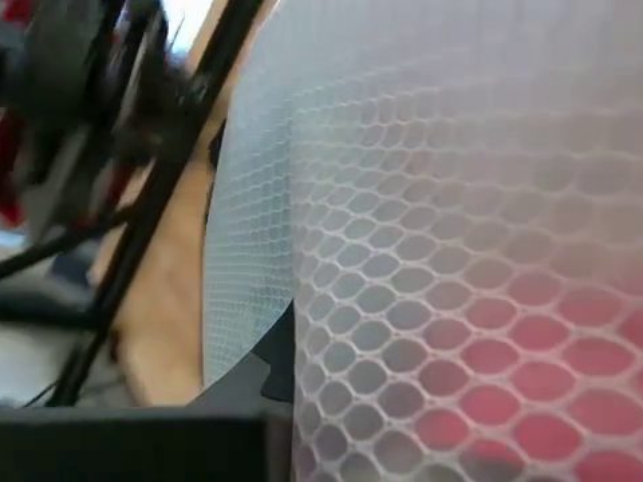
Need depth of the surface at (184, 429) from the camera.
(A) 0.016 m
(B) 0.035 m
B
So how far away from us is the surface at (62, 299) in this picture?
(A) 0.701 m
(B) 1.516 m
(C) 1.031 m
(D) 0.477 m
A
How far does the surface at (188, 256) lie from the point of view of this shot?
(A) 0.388 m
(B) 0.149 m
(C) 0.240 m
(D) 0.627 m
D
Please estimate how far the surface at (62, 299) lies from the surface at (188, 256).
(A) 0.255 m
(B) 0.124 m
A
Could you estimate how far the surface at (288, 378) is from the camera?
(A) 0.141 m
(B) 0.030 m
(C) 0.065 m
(D) 0.303 m
C
